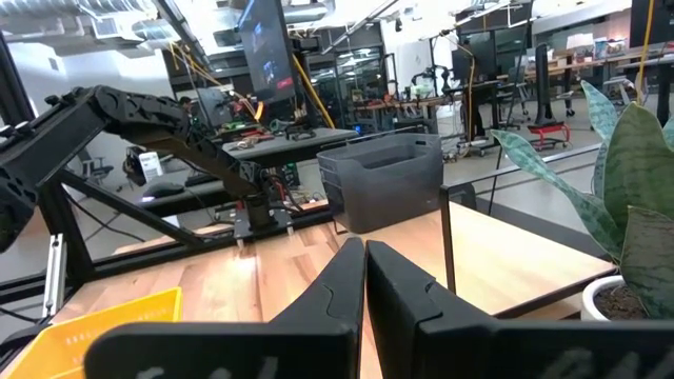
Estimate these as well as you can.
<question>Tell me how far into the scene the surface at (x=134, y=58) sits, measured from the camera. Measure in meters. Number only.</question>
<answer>3.746</answer>
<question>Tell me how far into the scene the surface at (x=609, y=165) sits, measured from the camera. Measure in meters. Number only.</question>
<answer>0.199</answer>
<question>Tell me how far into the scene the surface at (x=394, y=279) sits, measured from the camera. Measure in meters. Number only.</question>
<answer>0.078</answer>
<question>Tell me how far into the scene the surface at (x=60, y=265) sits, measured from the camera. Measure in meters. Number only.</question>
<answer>0.606</answer>
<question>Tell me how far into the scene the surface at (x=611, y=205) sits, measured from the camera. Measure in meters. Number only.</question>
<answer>0.216</answer>
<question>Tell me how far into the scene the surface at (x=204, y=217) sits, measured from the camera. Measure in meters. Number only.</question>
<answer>0.969</answer>
